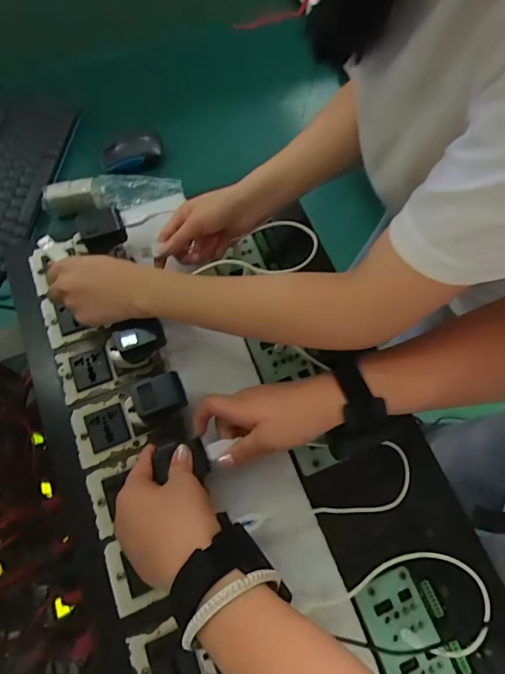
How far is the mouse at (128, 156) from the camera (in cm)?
61.0
